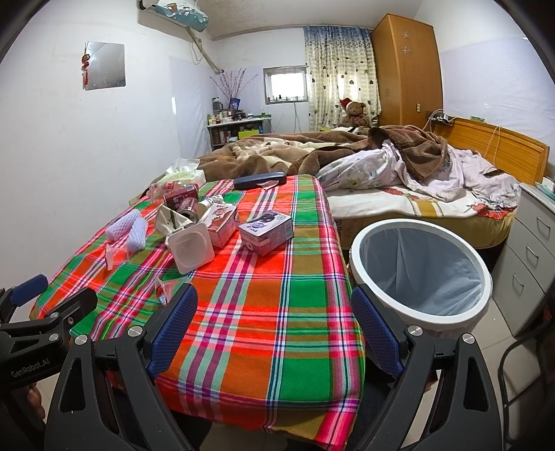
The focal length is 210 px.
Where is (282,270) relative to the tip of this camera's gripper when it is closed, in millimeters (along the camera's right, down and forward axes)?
(12, 16, 148)

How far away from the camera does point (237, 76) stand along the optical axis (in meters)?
2.281

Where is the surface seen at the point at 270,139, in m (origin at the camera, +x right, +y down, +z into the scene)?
(-0.012, -0.734, 1.632)

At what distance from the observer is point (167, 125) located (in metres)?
1.600

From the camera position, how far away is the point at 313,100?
2.294 metres

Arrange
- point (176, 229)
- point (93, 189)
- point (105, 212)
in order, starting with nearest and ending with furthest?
point (176, 229) → point (93, 189) → point (105, 212)

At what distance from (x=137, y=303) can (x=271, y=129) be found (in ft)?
9.076

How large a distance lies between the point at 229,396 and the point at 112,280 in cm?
26.7

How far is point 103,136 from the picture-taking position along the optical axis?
946 millimetres

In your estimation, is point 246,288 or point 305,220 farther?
point 305,220

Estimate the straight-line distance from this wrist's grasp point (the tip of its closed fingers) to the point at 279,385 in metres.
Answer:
0.096

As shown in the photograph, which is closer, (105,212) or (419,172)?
(419,172)

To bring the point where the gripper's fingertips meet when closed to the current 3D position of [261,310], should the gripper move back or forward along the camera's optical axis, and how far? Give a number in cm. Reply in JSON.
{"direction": "forward", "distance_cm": 9.2}

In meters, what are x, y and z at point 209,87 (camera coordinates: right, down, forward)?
(-0.797, -1.831, 2.206)

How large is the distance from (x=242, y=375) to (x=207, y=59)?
3.019 metres

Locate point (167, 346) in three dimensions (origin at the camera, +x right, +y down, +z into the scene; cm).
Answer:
(-4.5, 5.0, 7.4)

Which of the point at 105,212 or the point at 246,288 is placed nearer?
the point at 246,288

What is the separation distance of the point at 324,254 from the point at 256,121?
2.471 m

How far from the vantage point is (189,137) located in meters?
1.975

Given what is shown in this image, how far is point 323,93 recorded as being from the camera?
7.254ft

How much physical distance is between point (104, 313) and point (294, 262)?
281mm

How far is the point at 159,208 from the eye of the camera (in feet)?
1.150

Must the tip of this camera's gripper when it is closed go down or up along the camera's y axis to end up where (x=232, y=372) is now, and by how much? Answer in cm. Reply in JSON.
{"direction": "down", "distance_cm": 9.0}

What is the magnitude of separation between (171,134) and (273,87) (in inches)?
61.55

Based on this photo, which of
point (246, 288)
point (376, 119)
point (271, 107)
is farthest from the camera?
point (271, 107)

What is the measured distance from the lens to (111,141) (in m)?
1.025

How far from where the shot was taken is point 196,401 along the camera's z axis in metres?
0.136
